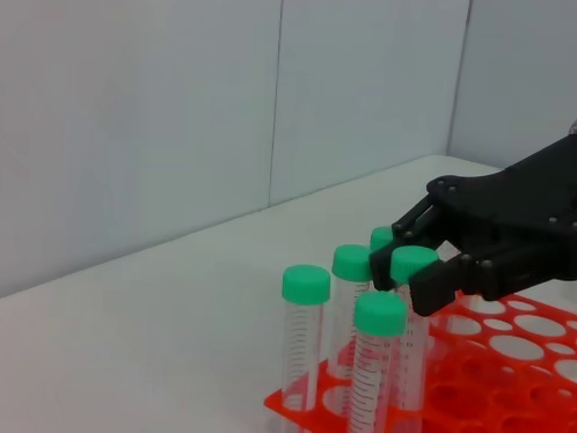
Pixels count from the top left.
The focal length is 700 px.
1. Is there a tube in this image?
Yes.
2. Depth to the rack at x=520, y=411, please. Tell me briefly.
It's about 0.335 meters away.
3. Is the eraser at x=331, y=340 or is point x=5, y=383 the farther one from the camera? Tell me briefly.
I can't find the eraser in this picture.
